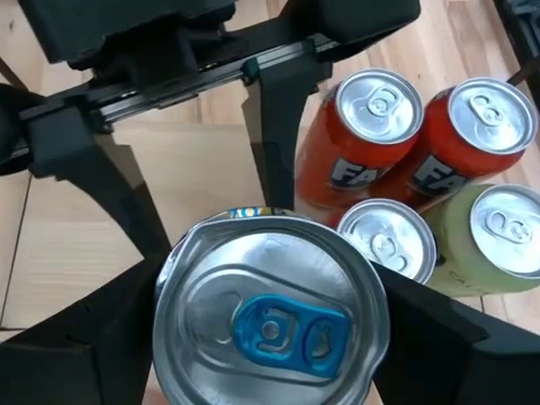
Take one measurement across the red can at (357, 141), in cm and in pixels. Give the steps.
Real size ≈ 5.9 cm
Edge pixels: (315, 120), (398, 161)
Apparent size = √((398 − 315)² + (161 − 120)²) = 93 px
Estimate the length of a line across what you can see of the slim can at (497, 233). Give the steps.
Real size ≈ 6.1 cm
Edge pixels: (495, 186), (500, 293)
Apparent size = √((500 − 495)² + (293 − 186)²) = 107 px
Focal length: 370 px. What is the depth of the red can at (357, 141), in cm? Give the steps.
Distance from the camera = focal length × real size ÷ apparent size = 370 × 5.9 ÷ 93 = 23.5 cm
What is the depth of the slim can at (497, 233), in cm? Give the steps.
Distance from the camera = focal length × real size ÷ apparent size = 370 × 6.1 ÷ 107 = 21.1 cm
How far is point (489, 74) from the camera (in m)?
0.436
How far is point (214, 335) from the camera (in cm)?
7.6
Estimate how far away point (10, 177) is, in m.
0.384
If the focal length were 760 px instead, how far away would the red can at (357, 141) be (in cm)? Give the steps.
Distance from the camera = focal length × real size ÷ apparent size = 760 × 5.9 ÷ 93 = 48.2 cm
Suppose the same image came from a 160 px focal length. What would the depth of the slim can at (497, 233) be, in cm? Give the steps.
Distance from the camera = focal length × real size ÷ apparent size = 160 × 6.1 ÷ 107 = 9.1 cm
